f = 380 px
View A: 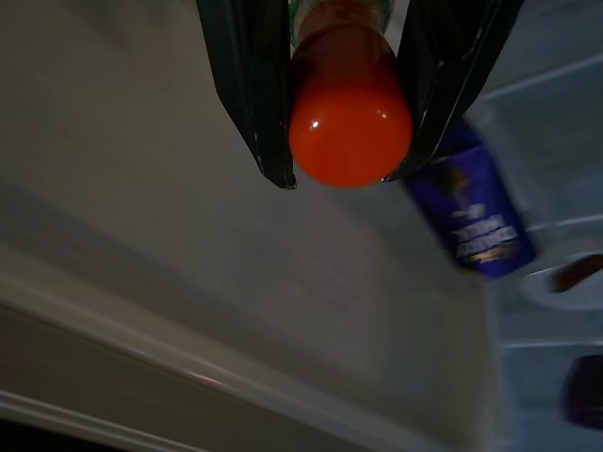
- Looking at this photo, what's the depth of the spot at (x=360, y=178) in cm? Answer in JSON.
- {"result_cm": 8.1}
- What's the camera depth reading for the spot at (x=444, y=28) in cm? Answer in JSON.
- {"result_cm": 6.7}
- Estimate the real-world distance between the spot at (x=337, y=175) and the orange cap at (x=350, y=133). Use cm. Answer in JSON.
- {"result_cm": 1.0}
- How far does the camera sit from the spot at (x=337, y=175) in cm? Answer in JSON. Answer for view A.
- {"result_cm": 8.0}
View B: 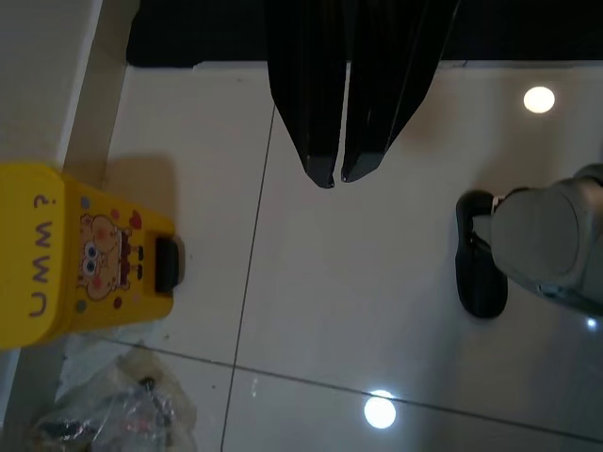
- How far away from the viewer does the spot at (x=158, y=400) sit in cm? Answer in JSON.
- {"result_cm": 60.1}
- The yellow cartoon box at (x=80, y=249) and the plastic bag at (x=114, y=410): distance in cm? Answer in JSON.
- {"result_cm": 30.1}
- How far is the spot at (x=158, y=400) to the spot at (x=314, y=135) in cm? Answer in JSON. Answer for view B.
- {"result_cm": 64.6}
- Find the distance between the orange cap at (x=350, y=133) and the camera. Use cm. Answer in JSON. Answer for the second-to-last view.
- {"result_cm": 7.3}
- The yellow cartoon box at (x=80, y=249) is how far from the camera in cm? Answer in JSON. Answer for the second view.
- {"result_cm": 44.1}
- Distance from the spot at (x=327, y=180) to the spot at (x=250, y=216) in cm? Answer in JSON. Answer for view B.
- {"result_cm": 57.1}
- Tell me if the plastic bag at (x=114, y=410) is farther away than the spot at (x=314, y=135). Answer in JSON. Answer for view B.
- {"result": true}
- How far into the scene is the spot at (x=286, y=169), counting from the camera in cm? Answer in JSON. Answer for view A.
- {"result_cm": 8.9}
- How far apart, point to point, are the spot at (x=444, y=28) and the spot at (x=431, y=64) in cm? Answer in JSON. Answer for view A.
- {"result_cm": 0.6}
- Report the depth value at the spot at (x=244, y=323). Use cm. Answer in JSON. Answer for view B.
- {"result_cm": 62.6}
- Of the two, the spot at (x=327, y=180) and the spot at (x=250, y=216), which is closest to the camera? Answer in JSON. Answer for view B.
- {"result": "spot at (x=327, y=180)"}
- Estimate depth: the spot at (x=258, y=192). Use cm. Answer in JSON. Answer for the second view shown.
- {"result_cm": 65.4}
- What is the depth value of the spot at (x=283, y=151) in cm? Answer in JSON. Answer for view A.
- {"result_cm": 8.2}
